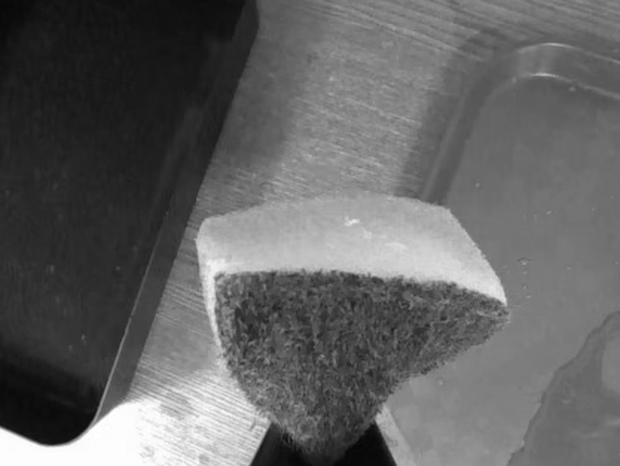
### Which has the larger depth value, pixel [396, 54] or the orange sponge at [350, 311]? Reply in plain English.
Pixel [396, 54], I'd say.

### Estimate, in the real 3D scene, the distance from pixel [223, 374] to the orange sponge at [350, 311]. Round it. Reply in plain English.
roughly 22cm

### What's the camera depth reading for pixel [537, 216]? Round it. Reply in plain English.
I'd estimate 25cm.

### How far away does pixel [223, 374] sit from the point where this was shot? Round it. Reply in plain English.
About 27cm.

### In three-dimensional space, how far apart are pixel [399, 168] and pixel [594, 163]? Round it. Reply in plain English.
roughly 10cm

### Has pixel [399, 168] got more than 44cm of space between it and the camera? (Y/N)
N

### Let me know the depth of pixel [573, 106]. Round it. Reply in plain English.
I'd say 26cm.

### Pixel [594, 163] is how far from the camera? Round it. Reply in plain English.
Roughly 25cm.

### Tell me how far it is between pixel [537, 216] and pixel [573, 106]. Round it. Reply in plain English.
6cm or so.

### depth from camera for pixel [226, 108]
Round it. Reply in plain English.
28cm.

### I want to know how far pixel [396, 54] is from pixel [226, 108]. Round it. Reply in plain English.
About 10cm apart.

